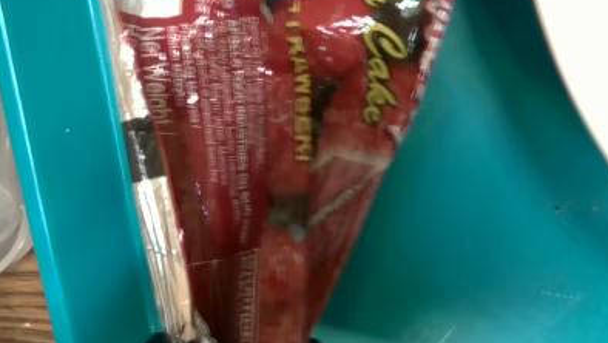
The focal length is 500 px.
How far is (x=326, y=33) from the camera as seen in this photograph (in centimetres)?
8.6

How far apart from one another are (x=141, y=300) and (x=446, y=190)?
0.240 feet

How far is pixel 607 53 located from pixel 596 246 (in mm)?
44

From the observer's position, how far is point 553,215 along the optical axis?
4.01 inches

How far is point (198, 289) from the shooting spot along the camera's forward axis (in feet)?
0.265

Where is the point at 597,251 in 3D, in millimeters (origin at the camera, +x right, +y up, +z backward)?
(55, -15, -102)

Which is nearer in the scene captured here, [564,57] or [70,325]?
[564,57]

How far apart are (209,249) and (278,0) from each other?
4.3cm

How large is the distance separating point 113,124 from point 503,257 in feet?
0.285

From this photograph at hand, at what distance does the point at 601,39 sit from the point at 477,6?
28 mm

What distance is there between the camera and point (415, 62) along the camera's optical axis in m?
0.089

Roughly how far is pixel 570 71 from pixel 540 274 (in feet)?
0.155

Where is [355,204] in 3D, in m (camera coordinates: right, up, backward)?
(0.009, -0.006, -0.090)

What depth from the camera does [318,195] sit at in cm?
8.7

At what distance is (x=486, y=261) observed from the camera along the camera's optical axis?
4.12 inches

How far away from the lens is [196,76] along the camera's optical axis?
0.085 metres

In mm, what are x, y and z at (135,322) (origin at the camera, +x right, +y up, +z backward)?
(-40, -36, -114)

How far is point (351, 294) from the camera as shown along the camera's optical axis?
10.9 centimetres

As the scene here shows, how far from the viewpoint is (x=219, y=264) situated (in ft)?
0.269

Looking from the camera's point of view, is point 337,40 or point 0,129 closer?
point 337,40
